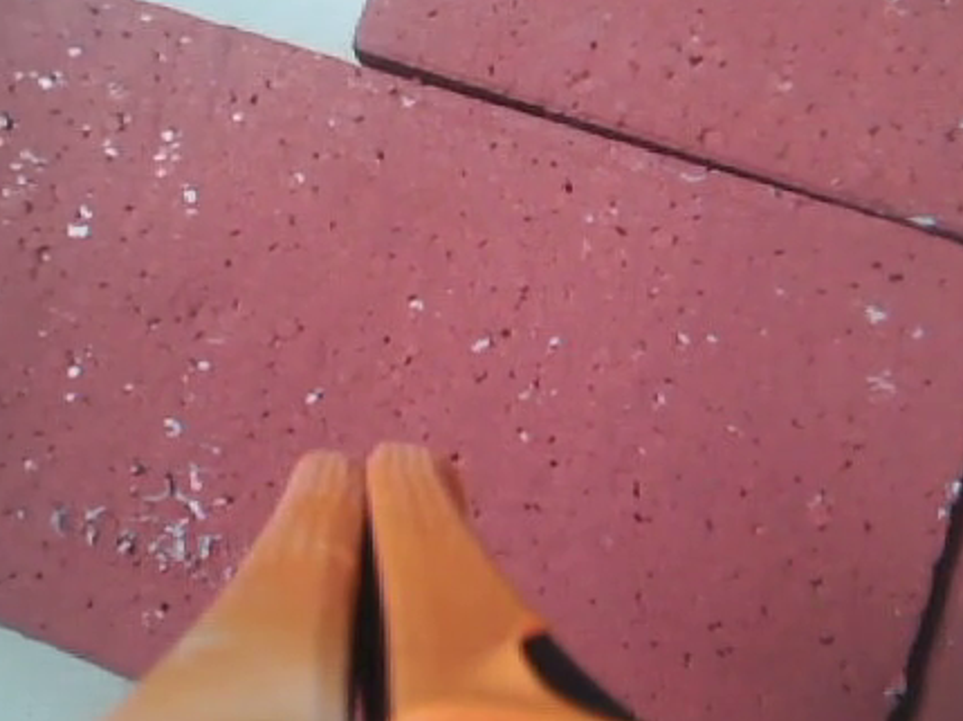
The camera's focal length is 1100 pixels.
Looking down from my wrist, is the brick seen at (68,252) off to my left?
Yes
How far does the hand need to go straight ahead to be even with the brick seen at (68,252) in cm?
About 10 cm, forward only.
